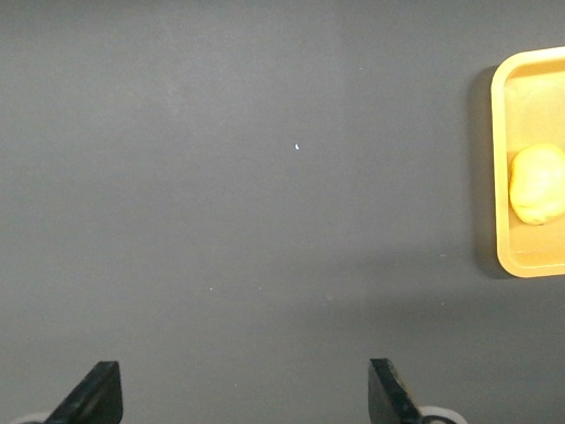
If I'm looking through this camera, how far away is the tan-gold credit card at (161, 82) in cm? No tan-gold credit card visible.
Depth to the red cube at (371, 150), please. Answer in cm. Not in view.
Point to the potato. (542, 183)
